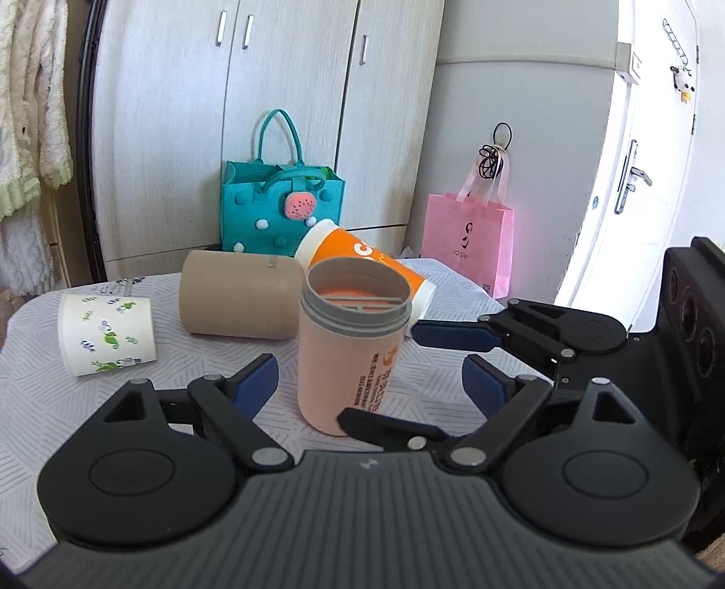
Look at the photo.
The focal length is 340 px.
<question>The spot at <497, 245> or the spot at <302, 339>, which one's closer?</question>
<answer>The spot at <302, 339></answer>
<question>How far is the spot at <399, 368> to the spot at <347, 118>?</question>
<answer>Approx. 0.866m</answer>
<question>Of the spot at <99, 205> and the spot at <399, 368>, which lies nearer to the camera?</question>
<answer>The spot at <399, 368></answer>
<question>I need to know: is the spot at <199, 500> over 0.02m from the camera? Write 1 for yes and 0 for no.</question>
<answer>1</answer>
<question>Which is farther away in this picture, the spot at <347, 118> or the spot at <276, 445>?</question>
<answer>The spot at <347, 118></answer>
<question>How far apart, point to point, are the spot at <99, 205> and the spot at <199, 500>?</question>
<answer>Approx. 0.912m</answer>
